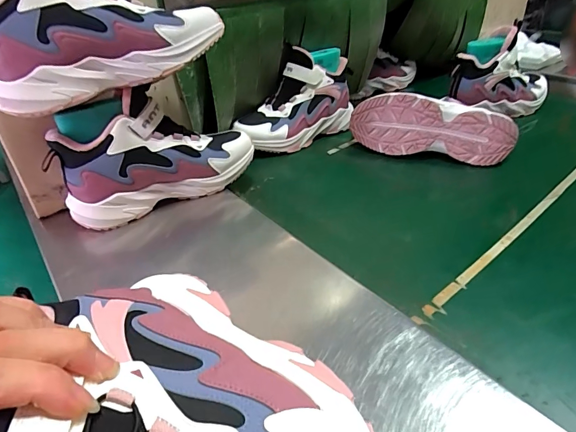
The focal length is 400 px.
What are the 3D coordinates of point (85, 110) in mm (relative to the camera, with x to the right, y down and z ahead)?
(-223, -116, 427)

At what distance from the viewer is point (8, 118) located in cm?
42.8

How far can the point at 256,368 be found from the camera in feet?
0.68

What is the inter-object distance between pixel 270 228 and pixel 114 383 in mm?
298

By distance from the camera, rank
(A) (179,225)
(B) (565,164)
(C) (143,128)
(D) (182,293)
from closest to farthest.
(D) (182,293)
(C) (143,128)
(A) (179,225)
(B) (565,164)

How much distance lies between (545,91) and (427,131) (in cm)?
35.6

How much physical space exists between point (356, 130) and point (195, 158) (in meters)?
0.30

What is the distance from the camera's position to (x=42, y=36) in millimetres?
372

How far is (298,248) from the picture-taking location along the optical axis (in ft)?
1.44

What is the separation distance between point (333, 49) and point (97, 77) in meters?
0.44

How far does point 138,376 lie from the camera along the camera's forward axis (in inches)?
7.74

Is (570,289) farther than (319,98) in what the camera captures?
No

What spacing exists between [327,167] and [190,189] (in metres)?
0.24

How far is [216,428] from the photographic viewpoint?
0.591ft

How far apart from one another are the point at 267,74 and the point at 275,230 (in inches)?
12.66

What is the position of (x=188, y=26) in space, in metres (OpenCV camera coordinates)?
(-0.108, -0.206, 0.423)

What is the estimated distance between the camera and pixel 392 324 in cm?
34.7

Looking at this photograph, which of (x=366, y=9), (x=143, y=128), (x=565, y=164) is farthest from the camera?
(x=366, y=9)

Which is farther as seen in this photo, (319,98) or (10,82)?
(319,98)

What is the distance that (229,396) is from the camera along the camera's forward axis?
0.19 m

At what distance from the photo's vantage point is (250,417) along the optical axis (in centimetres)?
18.4

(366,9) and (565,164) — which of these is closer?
(565,164)

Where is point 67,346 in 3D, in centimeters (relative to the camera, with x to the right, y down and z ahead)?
(-9.9, 5.9, 17.6)
